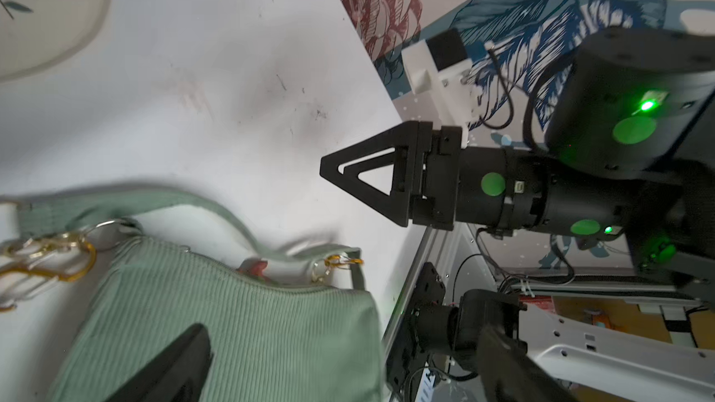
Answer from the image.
[request] How far forward of the tool tip is the strap, along the tool axis in centimetres?
[reply] Only counting the approach direction, the strap is forward of the fingertip plane by 9.7 cm.
[request] gripper has to go right for the strap? (Y/N)
[reply] N
